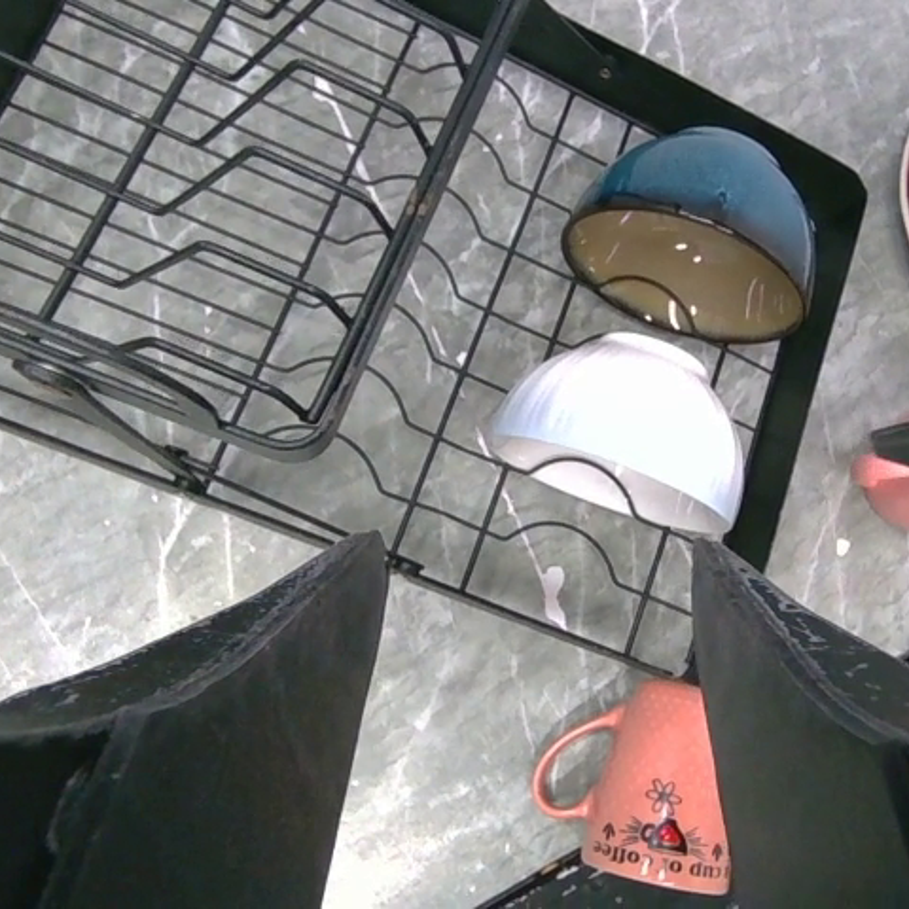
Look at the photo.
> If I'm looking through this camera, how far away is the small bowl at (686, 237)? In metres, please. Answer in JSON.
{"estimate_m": 0.36}
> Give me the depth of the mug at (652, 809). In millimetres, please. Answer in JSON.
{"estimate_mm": 365}
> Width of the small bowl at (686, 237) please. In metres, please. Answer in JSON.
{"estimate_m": 0.12}
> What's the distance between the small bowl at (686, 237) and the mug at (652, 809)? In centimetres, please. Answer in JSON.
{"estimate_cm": 26}
